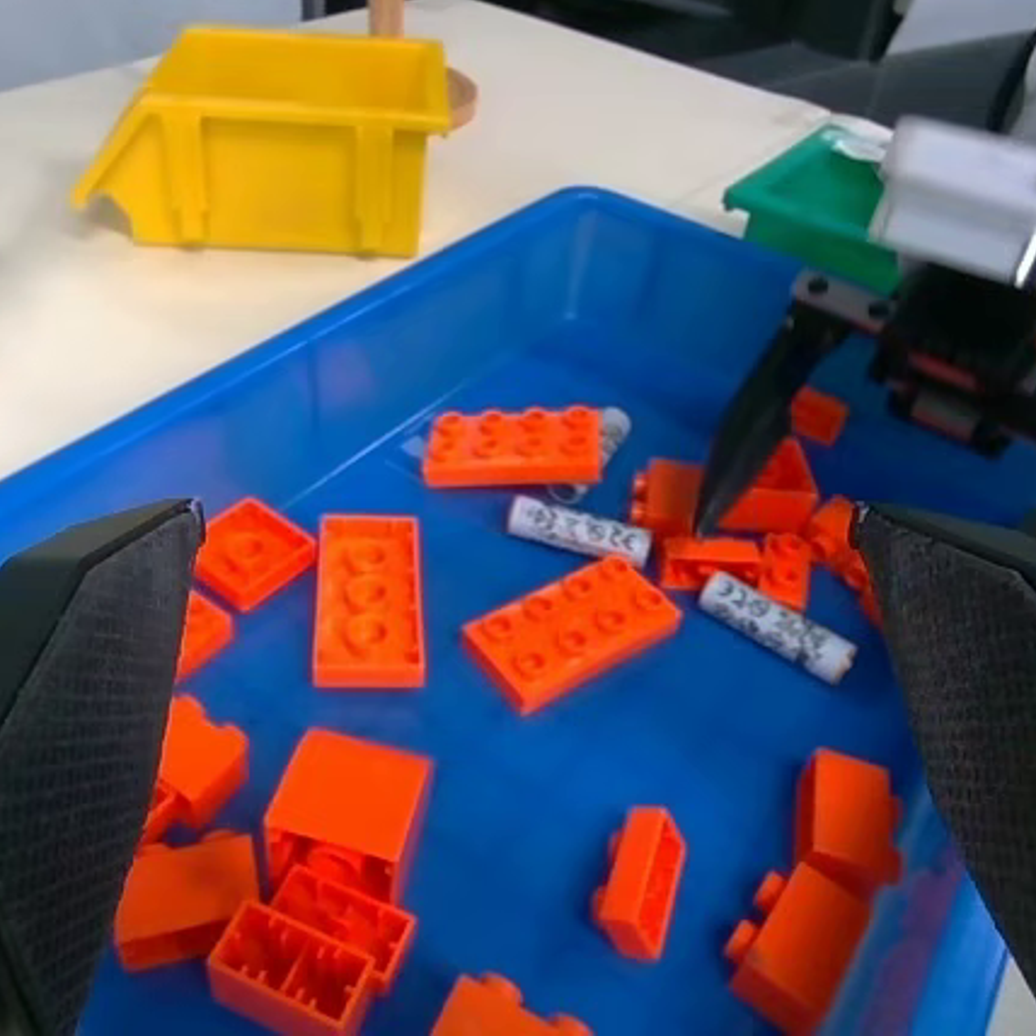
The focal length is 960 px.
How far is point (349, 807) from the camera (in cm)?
20.6
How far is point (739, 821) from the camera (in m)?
0.239
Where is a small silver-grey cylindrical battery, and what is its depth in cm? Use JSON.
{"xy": [746, 611], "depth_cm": 28.3}
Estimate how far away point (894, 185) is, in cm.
20.6
